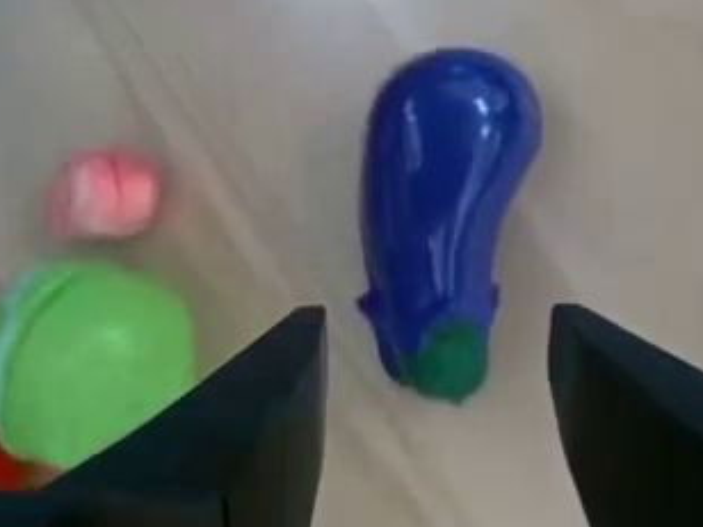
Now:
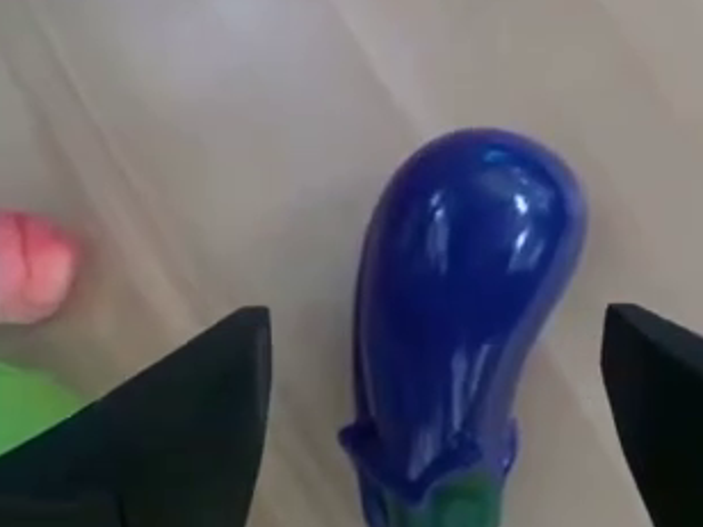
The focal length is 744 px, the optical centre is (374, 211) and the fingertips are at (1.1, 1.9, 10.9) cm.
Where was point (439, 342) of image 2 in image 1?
[421, 221]
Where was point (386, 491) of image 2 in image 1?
[394, 344]
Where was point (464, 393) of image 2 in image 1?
[445, 260]
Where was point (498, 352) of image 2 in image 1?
[470, 225]
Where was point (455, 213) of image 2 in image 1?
[424, 117]
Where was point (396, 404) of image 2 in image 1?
[391, 274]
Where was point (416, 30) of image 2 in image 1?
out of view
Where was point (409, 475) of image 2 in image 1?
[409, 329]
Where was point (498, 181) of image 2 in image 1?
[460, 88]
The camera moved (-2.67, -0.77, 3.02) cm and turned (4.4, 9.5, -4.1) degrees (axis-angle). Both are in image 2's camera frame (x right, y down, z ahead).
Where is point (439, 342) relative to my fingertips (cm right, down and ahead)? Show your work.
Match in image 1: (421, 221)
Lens distortion: small
With the camera's turn undone = (421, 221) rotated by (-4.4, -9.5, 4.1) degrees = (294, 277)
Parallax in x = 294 - 439 = -145 px
Pixels from centre = 294 - 374 = -80 px
Depth = (focal length * move right - pixels from centre * move ahead) / parallax = (744 * (-2.67) - (-80) * 3.02) / (-145) = (-1986.48 - (-241.6)) / (-145) = -1744.88 / (-145) = 12.0 cm
Right of the camera = (x - centre x) * depth / focal length = (439 - 374) * 12.0 / 744 = 1.0 cm
Down from the camera = (y - centre y) * depth / focal length = (342 - 211) * 12.0 / 744 = 2.1 cm
Offset = (right, down, depth) - fingertips = (1.0, 2.1, 12.0) - (1.1, 1.9, 10.9) = (-0.1, 0.2, 1.1) cm
Would the fingertips close on that exact spot? maybe
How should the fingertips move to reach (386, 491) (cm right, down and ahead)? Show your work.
Match in image 1: (394, 344)
Lens distortion: small
With the camera's turn undone = (394, 344) rotated by (-4.4, -9.5, 4.1) degrees = (257, 402)
Parallax in x = 257 - 386 = -129 px
Pixels from centre = 257 - 374 = -117 px
Depth = (focal length * move right - pixels from centre * move ahead) / parallax = (744 * (-2.67) - (-117) * 3.02) / (-129) = (-1986.48 - (-353.34)) / (-129) = -1633.14 / (-129) = 12.7 cm
Right of the camera = (x - centre x) * depth / focal length = (386 - 374) * 12.7 / 744 = 0.2 cm
Down from the camera = (y - centre y) * depth / focal length = (491 - 211) * 12.7 / 744 = 4.8 cm
Offset = (right, down, depth) - fingertips = (0.2, 4.8, 12.7) - (1.1, 1.9, 10.9) = (-0.9, 2.9, 1.8) cm
Would the fingertips close on that exact spot? no
